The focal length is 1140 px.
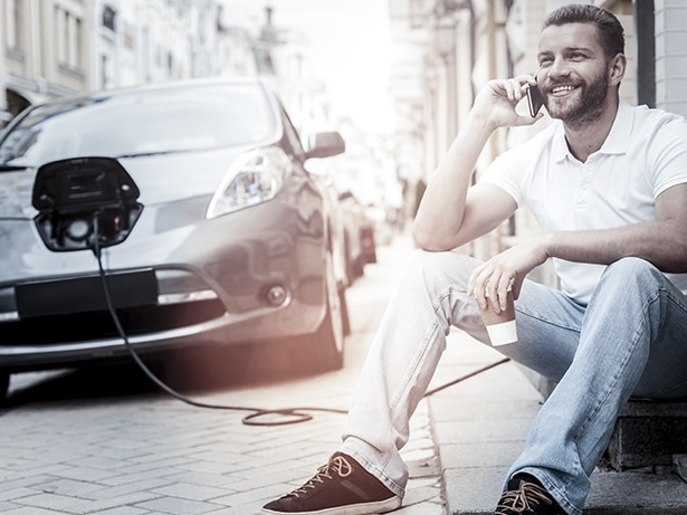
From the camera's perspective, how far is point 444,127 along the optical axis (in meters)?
19.0

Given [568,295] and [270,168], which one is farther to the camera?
[270,168]

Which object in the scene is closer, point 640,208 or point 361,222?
point 640,208

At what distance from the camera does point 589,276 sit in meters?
3.09

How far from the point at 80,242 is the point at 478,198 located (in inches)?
91.4

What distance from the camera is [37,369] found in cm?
516

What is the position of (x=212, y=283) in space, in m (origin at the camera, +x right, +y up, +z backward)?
(-0.57, -0.11, -4.98)

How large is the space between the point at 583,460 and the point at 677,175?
0.77m

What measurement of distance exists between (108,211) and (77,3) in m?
33.9

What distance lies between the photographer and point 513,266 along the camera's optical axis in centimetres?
279

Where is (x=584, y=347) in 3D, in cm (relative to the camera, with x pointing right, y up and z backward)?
(55, -20, -258)

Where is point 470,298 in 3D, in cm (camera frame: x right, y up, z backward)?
(33, -11, -292)

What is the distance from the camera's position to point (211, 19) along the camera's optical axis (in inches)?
2684

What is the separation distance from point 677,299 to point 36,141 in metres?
4.23

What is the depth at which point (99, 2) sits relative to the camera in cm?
3968

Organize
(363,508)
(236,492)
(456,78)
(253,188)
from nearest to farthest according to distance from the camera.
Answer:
(363,508) < (236,492) < (253,188) < (456,78)

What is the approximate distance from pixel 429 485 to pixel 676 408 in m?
0.73

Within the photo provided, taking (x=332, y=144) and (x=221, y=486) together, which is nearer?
(x=221, y=486)

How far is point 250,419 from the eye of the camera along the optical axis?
15.1 feet

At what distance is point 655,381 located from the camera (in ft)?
9.38

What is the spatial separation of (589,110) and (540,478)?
1.08 metres

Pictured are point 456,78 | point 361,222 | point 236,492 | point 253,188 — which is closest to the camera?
point 236,492

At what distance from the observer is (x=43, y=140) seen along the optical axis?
6.07 metres
